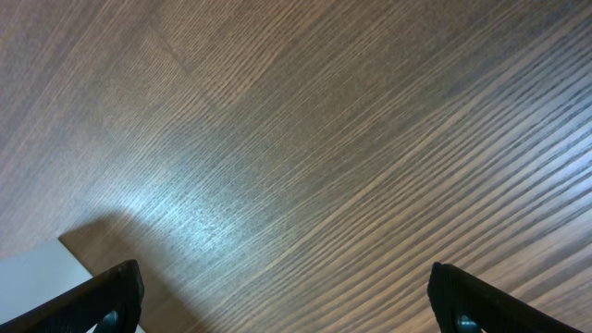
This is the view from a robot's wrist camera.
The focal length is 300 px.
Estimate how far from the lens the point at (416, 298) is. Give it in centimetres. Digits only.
23.9
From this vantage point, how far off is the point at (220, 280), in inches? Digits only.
11.0
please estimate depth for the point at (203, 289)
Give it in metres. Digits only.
0.285
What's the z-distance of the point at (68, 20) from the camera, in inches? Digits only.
10.7
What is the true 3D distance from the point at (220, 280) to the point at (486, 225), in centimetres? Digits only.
22.7
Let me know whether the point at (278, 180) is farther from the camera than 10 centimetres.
Yes
